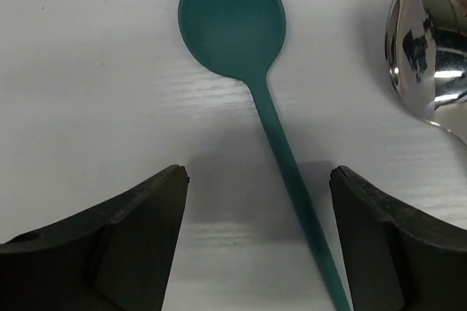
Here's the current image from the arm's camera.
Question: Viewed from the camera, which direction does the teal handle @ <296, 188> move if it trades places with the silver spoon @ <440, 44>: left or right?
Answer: right

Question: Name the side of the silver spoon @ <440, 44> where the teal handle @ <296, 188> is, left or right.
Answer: left

